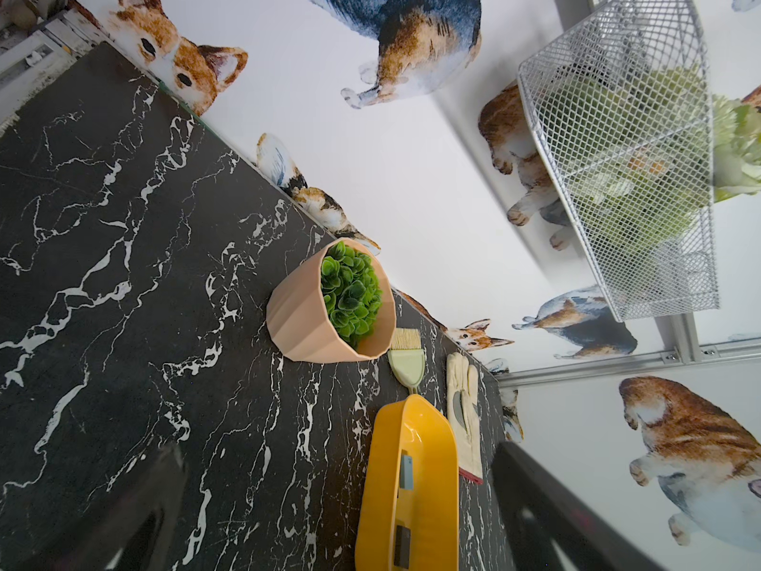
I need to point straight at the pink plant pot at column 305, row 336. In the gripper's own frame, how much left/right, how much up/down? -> 40 millimetres left, then 122 millimetres down
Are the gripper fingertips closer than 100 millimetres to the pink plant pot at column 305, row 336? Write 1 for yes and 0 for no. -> 0
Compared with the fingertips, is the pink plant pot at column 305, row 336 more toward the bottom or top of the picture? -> top
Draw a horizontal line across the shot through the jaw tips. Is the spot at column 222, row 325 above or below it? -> above
